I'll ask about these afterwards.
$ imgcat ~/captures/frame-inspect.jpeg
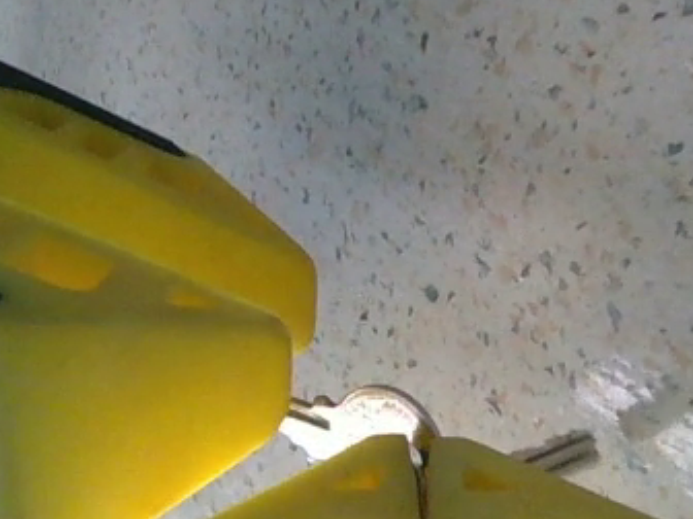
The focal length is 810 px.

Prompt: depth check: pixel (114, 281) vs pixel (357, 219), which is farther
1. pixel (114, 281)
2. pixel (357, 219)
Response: 2

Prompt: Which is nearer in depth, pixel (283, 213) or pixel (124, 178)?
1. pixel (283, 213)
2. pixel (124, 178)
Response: 2

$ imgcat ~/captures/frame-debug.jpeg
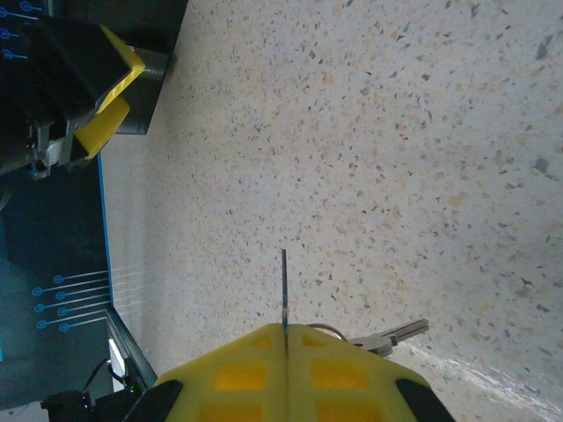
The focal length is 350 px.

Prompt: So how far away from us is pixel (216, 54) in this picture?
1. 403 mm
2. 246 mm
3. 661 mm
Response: 2

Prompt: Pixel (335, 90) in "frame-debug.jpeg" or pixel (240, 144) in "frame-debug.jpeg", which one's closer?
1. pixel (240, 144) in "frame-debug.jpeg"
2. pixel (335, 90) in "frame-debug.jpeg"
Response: 2

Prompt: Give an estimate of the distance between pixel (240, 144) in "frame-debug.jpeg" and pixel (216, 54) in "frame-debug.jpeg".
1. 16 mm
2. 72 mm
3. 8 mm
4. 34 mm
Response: 2

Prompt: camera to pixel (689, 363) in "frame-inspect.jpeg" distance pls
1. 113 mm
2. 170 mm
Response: 1

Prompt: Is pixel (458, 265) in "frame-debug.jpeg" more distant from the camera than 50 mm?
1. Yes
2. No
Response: 1

